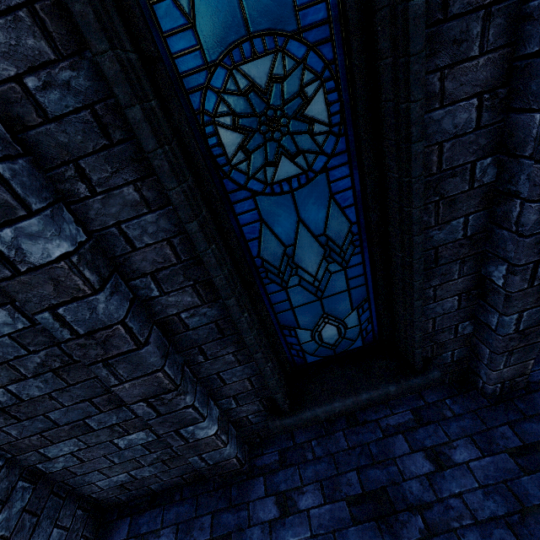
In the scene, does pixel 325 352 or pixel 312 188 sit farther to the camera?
pixel 325 352

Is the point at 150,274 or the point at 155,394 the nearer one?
the point at 150,274

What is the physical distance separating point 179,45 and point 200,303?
1538 mm

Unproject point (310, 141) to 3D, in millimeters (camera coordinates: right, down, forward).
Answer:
(265, -833, 1748)

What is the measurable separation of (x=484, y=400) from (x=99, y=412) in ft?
11.9

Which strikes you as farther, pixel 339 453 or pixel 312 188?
pixel 339 453

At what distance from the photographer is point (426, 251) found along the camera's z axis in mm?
2037

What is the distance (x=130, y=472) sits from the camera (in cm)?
269

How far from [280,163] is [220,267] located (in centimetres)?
79

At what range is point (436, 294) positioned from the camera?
229 cm

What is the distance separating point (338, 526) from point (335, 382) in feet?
3.79

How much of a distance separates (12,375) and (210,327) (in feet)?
4.43

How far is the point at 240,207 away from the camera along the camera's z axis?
75.3 inches

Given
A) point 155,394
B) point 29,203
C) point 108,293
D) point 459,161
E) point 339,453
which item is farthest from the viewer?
point 339,453

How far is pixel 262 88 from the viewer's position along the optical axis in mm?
1564

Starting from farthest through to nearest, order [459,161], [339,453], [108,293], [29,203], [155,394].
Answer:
[339,453], [155,394], [459,161], [108,293], [29,203]

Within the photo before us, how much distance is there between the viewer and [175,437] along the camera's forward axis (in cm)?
237

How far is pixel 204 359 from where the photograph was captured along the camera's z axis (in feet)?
7.57

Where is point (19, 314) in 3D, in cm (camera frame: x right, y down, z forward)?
(-149, 26, 161)

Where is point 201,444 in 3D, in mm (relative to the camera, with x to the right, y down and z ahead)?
(-632, 1601, 2480)

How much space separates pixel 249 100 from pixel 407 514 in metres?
3.39

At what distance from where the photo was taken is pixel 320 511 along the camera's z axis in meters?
2.47

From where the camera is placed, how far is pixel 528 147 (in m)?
1.53
